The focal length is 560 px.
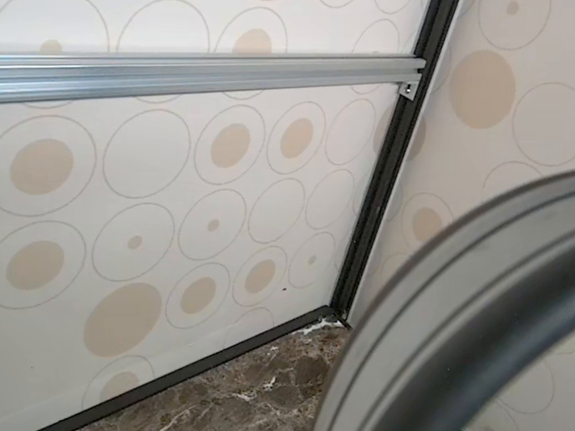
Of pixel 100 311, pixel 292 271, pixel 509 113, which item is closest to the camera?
pixel 100 311

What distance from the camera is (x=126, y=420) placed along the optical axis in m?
0.73

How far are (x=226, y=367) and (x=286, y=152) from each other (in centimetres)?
30.9

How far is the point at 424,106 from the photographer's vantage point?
2.838 ft

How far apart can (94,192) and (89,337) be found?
19.6 centimetres

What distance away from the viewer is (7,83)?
0.46 metres

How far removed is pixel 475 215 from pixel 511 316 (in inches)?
0.88

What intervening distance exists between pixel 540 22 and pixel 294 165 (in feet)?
1.23

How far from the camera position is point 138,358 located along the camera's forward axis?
2.585 ft

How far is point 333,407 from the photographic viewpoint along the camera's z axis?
8.2 cm

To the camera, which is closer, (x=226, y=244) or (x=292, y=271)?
(x=226, y=244)

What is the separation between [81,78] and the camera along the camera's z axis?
0.49 meters

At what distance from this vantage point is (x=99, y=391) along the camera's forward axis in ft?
2.50

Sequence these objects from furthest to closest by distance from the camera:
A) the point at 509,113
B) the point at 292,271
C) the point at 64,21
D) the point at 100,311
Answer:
1. the point at 292,271
2. the point at 509,113
3. the point at 100,311
4. the point at 64,21

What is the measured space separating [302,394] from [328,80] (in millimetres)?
422

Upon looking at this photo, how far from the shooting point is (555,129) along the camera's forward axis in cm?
72.4

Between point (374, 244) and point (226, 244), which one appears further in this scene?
point (374, 244)

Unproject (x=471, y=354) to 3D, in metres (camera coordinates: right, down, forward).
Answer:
(0.021, 0.015, 0.063)

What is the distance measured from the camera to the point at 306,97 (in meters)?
0.73

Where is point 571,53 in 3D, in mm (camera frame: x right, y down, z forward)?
(364, -194, 692)

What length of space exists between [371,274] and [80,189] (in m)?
0.56

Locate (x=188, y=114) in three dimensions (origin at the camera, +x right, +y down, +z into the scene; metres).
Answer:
(-0.109, -0.107, 0.631)
